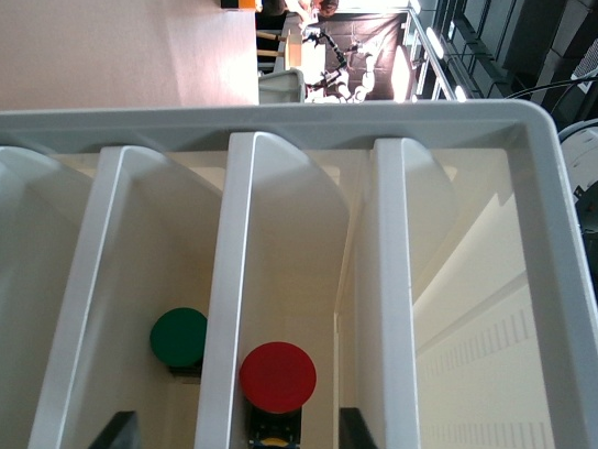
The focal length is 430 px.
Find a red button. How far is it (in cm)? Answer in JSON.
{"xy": [277, 374], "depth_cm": 21.7}
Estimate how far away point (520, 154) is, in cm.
19.2
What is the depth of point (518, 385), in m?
0.205
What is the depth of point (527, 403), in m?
0.196
